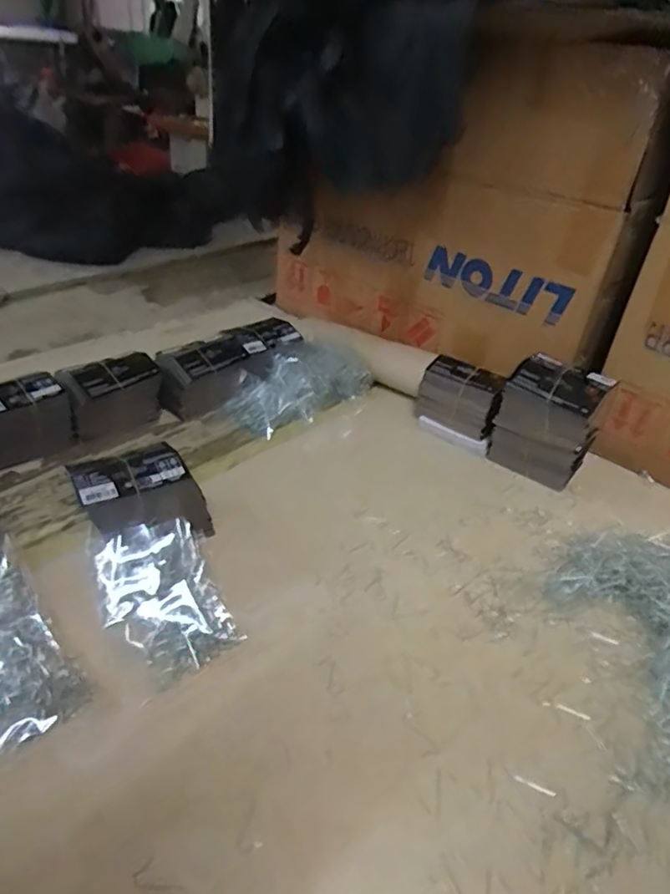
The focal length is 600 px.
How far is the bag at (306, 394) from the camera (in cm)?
84.8
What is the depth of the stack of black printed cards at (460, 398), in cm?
80.9
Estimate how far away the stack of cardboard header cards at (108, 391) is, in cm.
76.1
